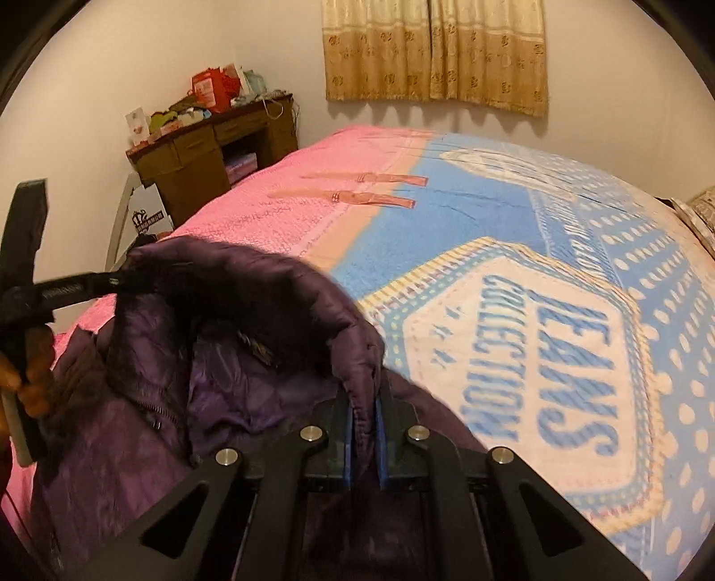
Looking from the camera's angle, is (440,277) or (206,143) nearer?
(440,277)

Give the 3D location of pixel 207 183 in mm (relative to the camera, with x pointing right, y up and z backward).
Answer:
(-856, 688, -1221)

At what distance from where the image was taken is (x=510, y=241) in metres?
0.334

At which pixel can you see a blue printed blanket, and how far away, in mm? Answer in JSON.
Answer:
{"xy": [559, 340], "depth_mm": 220}

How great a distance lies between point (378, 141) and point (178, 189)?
3.563 ft

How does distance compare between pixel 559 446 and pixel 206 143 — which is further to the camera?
pixel 206 143

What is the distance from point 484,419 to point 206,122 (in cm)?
165.2

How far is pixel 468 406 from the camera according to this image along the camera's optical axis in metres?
0.192

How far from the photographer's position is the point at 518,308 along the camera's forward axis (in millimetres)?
254

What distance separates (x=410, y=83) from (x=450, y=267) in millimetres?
1608

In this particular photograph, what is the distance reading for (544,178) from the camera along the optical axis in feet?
1.715

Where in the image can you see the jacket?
[277,290]

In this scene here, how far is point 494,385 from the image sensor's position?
202 millimetres

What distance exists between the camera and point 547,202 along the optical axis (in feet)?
1.397

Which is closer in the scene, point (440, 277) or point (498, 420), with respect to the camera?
point (498, 420)

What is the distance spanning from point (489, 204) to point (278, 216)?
1.164 feet

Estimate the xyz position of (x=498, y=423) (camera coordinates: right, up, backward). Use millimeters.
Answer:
(103, -87, -179)

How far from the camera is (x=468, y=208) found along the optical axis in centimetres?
40.0

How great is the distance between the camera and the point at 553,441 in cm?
15.8
